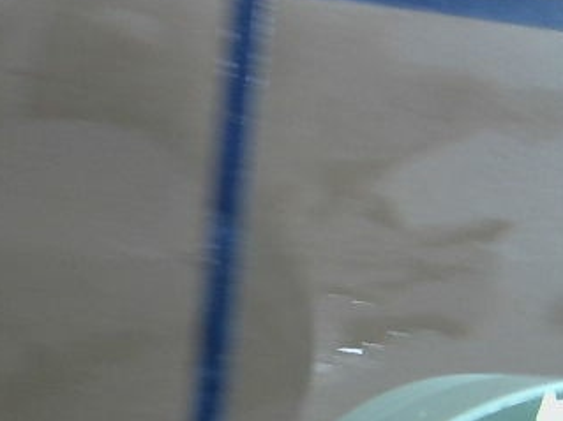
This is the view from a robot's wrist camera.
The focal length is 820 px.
Input: Give the depth of the blue tape at (x=233, y=258) relative to the camera. (Unit: cm) Digits only.
Output: 23.0
Input: Need depth of the spot at pixel (x=484, y=111) from the camera. (Unit: cm) Digits only.
Output: 26.0
Input: What's the depth of the spot at pixel (x=450, y=185) in this frame (cm)? Digits only.
Output: 25.7
